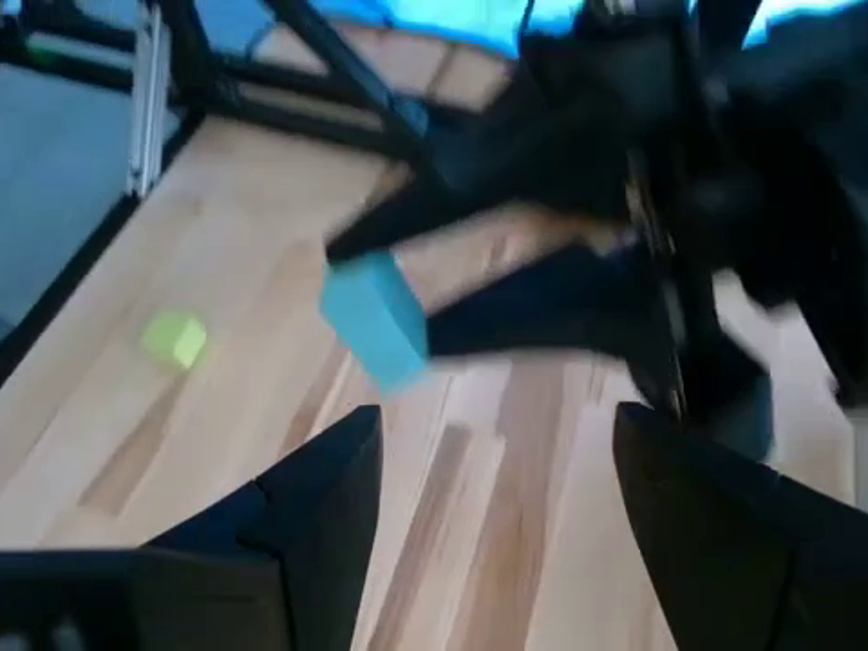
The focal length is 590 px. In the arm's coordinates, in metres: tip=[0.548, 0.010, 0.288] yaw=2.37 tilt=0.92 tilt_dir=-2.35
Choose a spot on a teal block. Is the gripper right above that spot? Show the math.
Teal block: at (371, 308)
Where the gripper would land: (458, 612)
Gap right in the picture ≈ -0.031 m
Gap up in the picture ≈ 0.040 m
Picture right, in the arm's axes = (cos(yaw), sin(yaw)) = (cos(2.37), sin(2.37)) = (-0.717, 0.697)
Picture up, in the arm's axes = (-sin(yaw), cos(yaw)) = (-0.697, -0.717)
Move = gap right · picture right + gap up · picture up = -0.031 · (-0.717, 0.697) + 0.040 · (-0.697, -0.717) = (-0.006, -0.050) m
New position = tip + move = (0.548, 0.010) + (-0.006, -0.050) = (0.542, -0.040) m
Length of the move = √((-0.006)² + (-0.050)²) = 0.050 m
Lined up (within 0.02 m)? 0.050 ≥ 0.02, so no
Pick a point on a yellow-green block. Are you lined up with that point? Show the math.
Yellow-green block: at (174, 335)
Where the gripper would land: (458, 612)
Gap right in the picture ≈ -0.204 m
Gap up in the picture ≈ 0.174 m
Picture right, in the arm's axes = (cos(yaw), sin(yaw)) = (cos(2.37), sin(2.37)) = (-0.717, 0.697)
Picture up, in the arm's axes = (-sin(yaw), cos(yaw)) = (-0.697, -0.717)
Move = gap right · picture right + gap up · picture up = -0.204 · (-0.717, 0.697) + 0.174 · (-0.697, -0.717) = (0.025, -0.267) m
New position = tip + move = (0.548, 0.010) + (0.025, -0.267) = (0.573, -0.257) m
Length of the move = √(0.025² + (-0.267)²) = 0.268 m
Lined up (within 0.02 m)? 0.268 ≥ 0.02, so no
